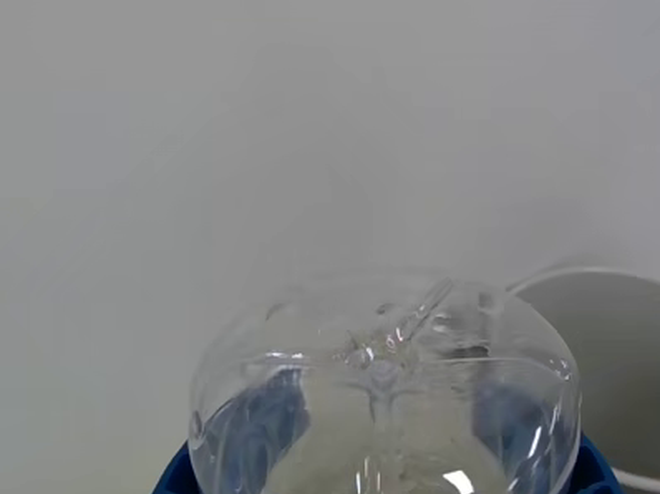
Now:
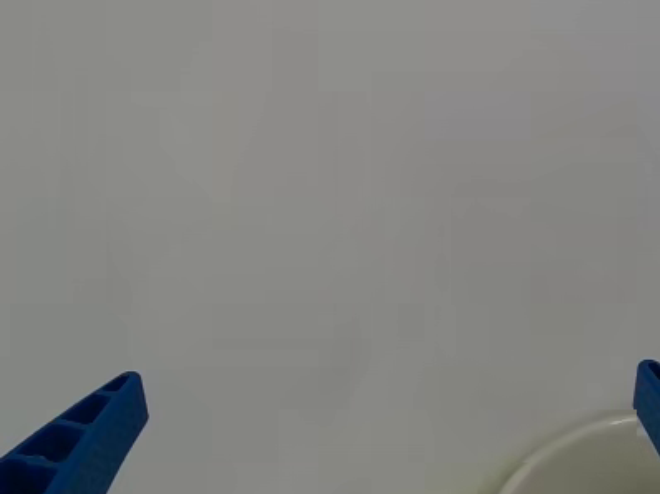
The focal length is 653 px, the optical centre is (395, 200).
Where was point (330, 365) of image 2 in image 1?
[38, 357]
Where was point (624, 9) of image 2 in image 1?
[335, 20]
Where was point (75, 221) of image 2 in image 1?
out of view
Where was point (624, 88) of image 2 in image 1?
[337, 93]
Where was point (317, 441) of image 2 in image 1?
[30, 424]
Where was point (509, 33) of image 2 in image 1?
[214, 46]
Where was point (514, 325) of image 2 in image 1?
[233, 306]
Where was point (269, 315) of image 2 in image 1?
out of view
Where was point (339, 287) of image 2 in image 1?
[40, 288]
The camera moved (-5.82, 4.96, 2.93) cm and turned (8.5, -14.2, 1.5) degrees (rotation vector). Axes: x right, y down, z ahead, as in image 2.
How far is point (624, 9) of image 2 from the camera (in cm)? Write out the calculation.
In image 1: (335, 20)
Lens distortion: small
With the camera's turn undone = (335, 20) rotated by (-8.5, 14.2, -1.5) degrees = (494, 120)
Parallax in x = 494 − 624 = -130 px
Pixels from centre = 494 − 395 = 99 px
Depth = (focal length × move right − pixels from centre × move ahead) / parallax = (653 × (-5.82) − 99 × 2.93) / (-130) = (-3800.46 − 290.07) / (-130) = -4090.53 / (-130) = 31.5 cm
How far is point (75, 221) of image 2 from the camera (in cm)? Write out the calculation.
In image 1: out of view, so can't triangulate
Estimated depth ≈ 23.2 cm
